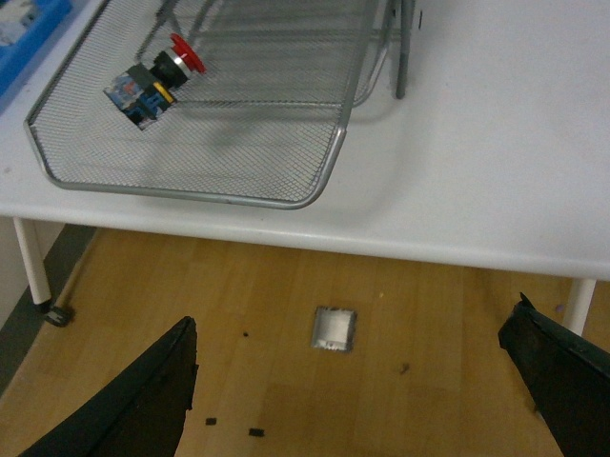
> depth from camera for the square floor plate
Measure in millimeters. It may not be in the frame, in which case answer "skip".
1075
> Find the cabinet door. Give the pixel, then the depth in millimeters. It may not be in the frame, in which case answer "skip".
skip
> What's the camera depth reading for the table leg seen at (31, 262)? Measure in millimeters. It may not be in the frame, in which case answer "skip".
1170
